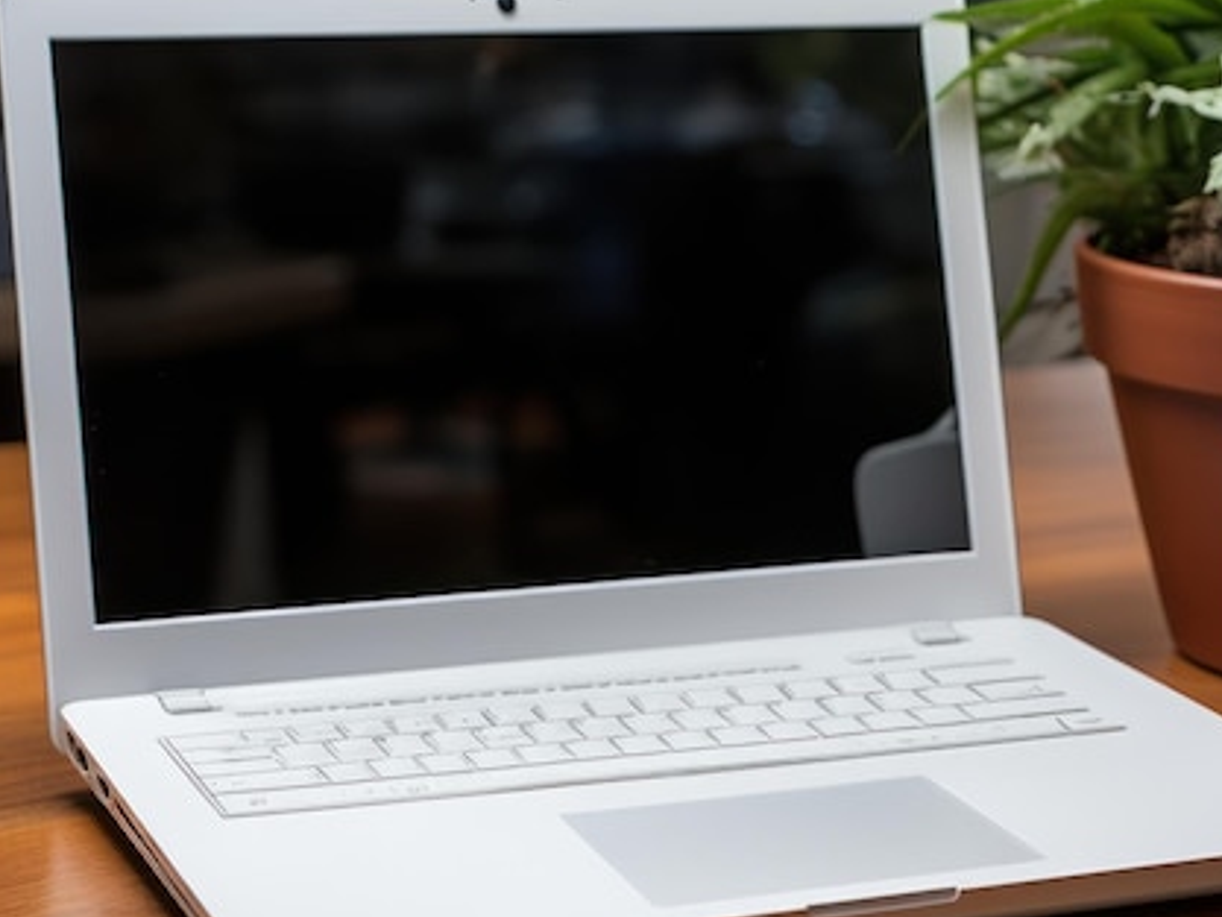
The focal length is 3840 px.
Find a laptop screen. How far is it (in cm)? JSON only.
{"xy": [502, 312], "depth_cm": 110.5}
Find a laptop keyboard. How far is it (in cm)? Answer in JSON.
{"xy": [613, 730], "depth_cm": 103.9}
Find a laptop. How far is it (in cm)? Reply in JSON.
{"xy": [561, 479], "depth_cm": 110.5}
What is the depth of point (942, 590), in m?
1.15
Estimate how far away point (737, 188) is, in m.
1.14
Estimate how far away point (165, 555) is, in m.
1.06
